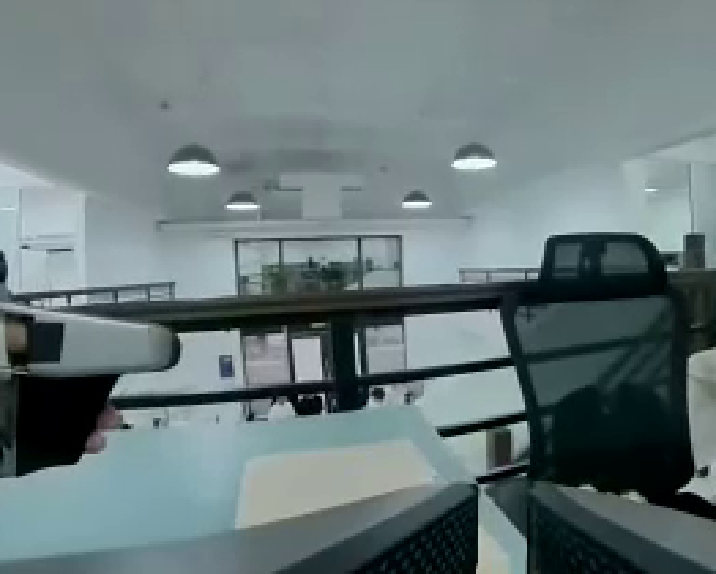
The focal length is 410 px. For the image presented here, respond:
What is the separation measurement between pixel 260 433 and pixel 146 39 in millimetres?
4218

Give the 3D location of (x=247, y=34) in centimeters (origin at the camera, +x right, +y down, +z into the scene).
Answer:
(-116.9, -235.5, 375.2)

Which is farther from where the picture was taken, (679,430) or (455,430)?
(455,430)

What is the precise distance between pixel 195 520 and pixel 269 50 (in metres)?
4.43

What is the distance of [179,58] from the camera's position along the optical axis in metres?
4.01

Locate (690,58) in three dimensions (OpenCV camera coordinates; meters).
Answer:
(2.500, -1.905, 2.327)

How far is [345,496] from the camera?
1.572 ft

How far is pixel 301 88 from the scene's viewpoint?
15.412ft

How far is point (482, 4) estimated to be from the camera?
316.2 cm

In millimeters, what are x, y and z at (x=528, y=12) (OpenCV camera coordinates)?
(1401, -2568, 3166)

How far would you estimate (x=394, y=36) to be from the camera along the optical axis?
3757 mm

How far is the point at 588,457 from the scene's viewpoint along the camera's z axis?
0.85m

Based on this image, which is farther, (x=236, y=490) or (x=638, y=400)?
(x=638, y=400)

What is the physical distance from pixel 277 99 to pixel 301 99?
11.43 inches

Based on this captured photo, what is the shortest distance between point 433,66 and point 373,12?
1.00 m

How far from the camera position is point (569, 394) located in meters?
0.90

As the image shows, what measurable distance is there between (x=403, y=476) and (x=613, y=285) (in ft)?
2.48

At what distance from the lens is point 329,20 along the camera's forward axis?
357.8cm

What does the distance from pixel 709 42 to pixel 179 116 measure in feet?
18.46

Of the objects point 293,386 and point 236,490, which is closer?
point 236,490

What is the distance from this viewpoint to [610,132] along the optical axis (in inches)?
131.23
